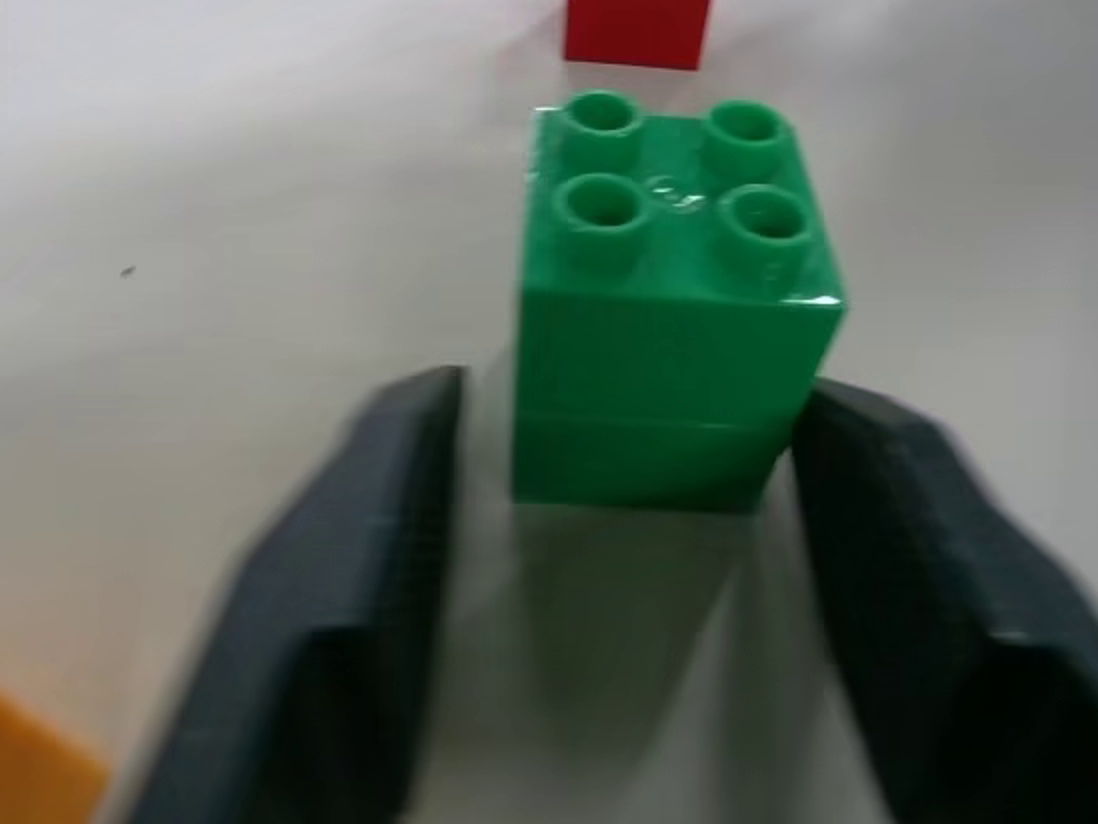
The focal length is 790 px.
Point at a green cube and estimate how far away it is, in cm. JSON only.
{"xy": [681, 295], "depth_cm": 7.8}
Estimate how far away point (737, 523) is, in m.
0.10
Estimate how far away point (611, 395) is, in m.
0.09
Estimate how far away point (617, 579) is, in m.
0.09
